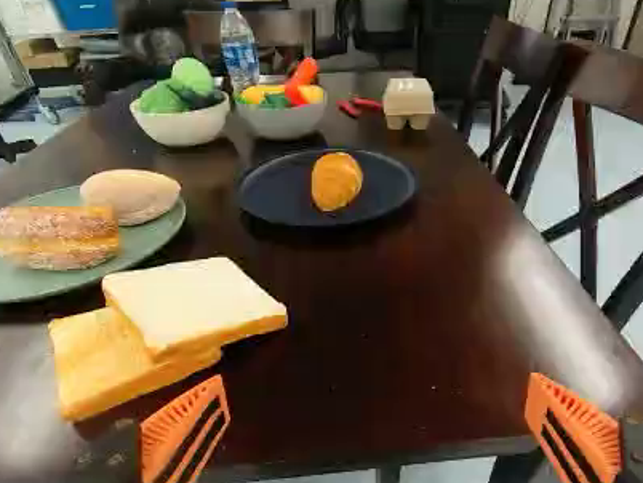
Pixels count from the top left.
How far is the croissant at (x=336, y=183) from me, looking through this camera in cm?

Estimated at 51.7 cm.

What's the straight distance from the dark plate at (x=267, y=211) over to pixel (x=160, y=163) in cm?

Close to 28.9 cm.

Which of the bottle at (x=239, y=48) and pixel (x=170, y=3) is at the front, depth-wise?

The bottle at (x=239, y=48) is in front.

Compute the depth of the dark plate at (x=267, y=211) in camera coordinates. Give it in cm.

Roughly 52.2 cm.

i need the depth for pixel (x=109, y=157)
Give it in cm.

That's 76.0 cm.

